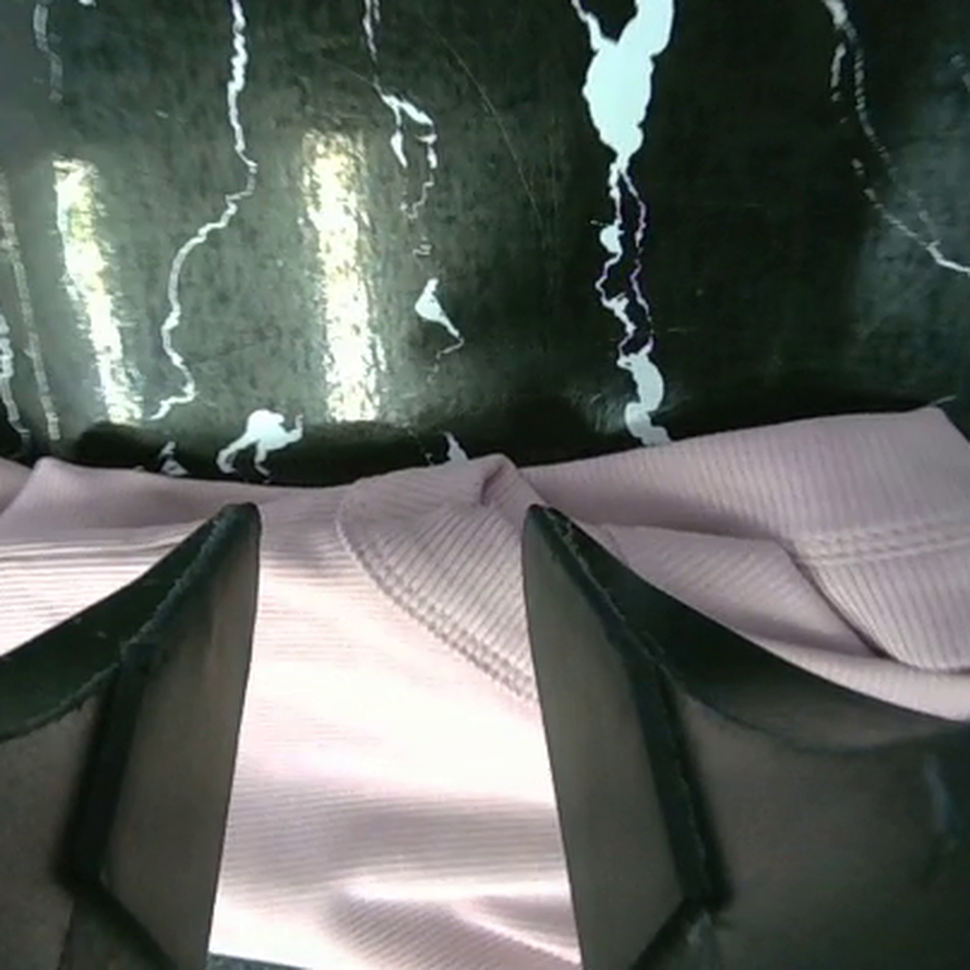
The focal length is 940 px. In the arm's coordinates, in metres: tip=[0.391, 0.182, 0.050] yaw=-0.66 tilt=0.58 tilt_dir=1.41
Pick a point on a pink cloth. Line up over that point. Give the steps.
Pink cloth: at (855, 543)
Going straight down, the gripper lands at: (435, 456)
Offset right in the image ≈ 0.072 m
Offset up in the image ≈ -0.005 m
Image right, in the arm's axes = (cos(yaw), sin(yaw)) = (cos(-0.66), sin(-0.66)) = (0.790, -0.613)
Image up, in the arm's axes = (-sin(yaw), cos(yaw)) = (0.613, 0.790)
Move = offset right × image right + offset up × image up = 0.072 × (0.790, -0.613) + (-0.005) × (0.613, 0.790) = (0.054, -0.048) m
Target = tip + move = (0.391, 0.182) + (0.054, -0.048) = (0.445, 0.134) m
Length of the move = √(0.054² + (-0.048)²) = 0.072 m
Already lined up (within 0.02 m)? 0.072 ≥ 0.02, so no
